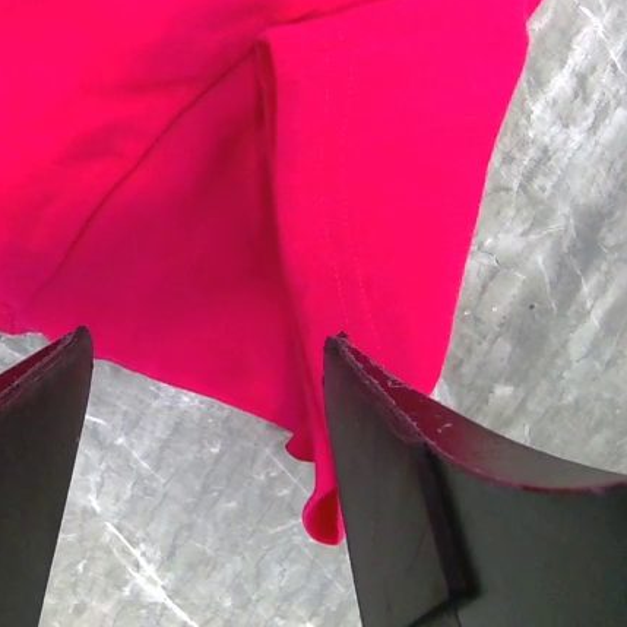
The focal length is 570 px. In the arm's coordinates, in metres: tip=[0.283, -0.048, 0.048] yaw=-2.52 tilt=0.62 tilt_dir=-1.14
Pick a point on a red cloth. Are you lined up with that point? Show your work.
Red cloth: pixel (203, 145)
Spot straight below the gripper: (196, 304)
Gap right in the picture ≈ 0.003 m
Gap up in the picture ≈ 0.050 m
Picture right, in the arm's axes = (cos(yaw), sin(yaw)) = (cos(-2.52), sin(-2.52)) = (-0.813, -0.582)
Picture up, in the arm's axes = (-sin(yaw), cos(yaw)) = (0.582, -0.813)
Move = gap right × picture right + gap up × picture up = 0.003 × (-0.813, -0.582) + 0.050 × (0.582, -0.813) = (0.027, -0.042) m
Goal = tip + move = (0.283, -0.048) + (0.027, -0.042) = (0.310, -0.090) m
Length of the move = √(0.027² + (-0.042)²) = 0.050 m
Lined up (within 0.02 m)? 0.050 ≥ 0.02, so no
